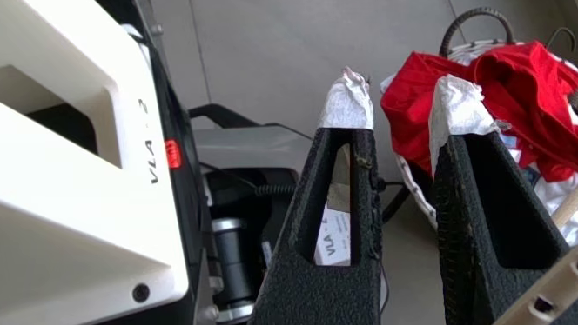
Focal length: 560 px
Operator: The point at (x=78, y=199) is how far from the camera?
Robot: Around 28.6 cm.
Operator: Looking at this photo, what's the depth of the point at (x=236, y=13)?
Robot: That's 139.0 cm.
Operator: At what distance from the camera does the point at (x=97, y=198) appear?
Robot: 30.5 cm, roughly.
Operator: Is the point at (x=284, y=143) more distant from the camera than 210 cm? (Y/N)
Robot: N.
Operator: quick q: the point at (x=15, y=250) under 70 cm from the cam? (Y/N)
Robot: Y.
